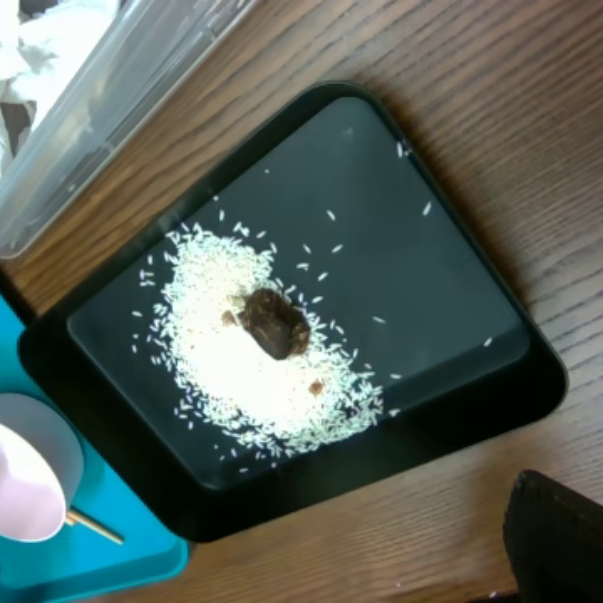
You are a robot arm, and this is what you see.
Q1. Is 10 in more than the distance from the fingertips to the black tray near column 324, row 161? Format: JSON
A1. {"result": true}

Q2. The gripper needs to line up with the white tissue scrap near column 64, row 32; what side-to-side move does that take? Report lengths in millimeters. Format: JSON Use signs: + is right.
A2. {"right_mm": -88}

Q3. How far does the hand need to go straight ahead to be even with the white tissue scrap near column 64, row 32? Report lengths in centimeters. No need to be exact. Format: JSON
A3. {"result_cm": 22}

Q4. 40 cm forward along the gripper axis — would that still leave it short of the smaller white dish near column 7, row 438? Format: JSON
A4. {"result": false}

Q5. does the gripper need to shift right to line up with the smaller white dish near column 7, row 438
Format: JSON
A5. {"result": false}

